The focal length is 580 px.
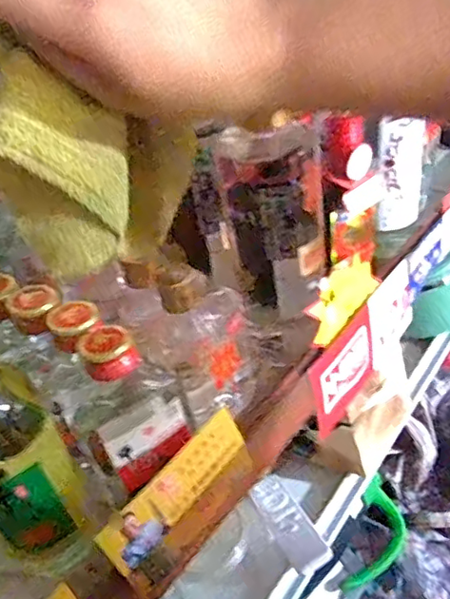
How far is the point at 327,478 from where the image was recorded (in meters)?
0.661

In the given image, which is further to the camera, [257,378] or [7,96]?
[257,378]

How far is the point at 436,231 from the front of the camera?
1.893 feet

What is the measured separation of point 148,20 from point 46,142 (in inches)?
2.89

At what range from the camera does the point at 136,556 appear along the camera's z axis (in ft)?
1.071

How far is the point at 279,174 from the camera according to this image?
39.2cm

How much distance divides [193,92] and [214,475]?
0.744 feet

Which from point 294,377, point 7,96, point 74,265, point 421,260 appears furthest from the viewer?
point 421,260

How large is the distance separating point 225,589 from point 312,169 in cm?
41.9

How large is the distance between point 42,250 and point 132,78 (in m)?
0.111

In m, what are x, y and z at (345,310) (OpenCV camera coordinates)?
(0.100, 0.009, 0.468)

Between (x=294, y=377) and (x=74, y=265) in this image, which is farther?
(x=294, y=377)

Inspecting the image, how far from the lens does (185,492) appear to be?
0.350 meters

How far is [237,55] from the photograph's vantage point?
0.852ft

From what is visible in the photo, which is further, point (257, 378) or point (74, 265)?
point (257, 378)

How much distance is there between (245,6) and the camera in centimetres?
26.2

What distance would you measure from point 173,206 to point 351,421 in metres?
0.331

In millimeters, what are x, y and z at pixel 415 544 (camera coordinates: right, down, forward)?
(262, 338, 753)

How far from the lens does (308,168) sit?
39.0 cm

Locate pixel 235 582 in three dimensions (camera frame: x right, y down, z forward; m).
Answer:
(0.011, 0.285, 0.567)

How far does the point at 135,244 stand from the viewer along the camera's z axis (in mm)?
372

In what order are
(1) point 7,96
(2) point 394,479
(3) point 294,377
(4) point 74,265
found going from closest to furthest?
1. (1) point 7,96
2. (4) point 74,265
3. (3) point 294,377
4. (2) point 394,479

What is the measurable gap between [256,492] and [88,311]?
0.383 metres
